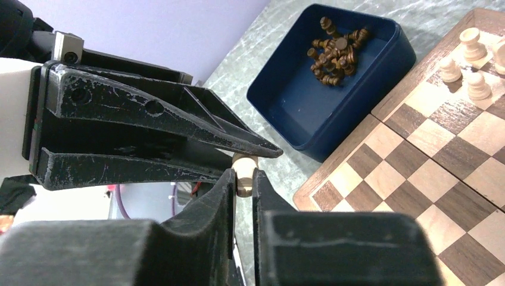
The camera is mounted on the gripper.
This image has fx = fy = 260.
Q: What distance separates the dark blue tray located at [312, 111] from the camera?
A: Around 0.396 m.
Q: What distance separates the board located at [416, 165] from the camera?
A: Around 0.246 m.
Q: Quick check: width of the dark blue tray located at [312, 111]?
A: Around 0.213 m.
